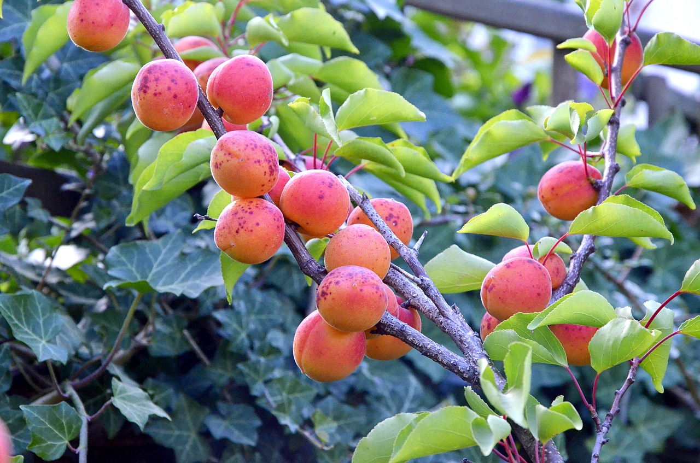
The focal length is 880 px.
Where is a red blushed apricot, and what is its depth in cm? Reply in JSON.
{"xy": [326, 350], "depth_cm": 52.0}
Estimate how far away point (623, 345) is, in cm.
49.4
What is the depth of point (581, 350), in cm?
55.9
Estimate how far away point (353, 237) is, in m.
0.513
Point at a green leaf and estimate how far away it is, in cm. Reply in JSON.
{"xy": [162, 267], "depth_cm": 75.7}
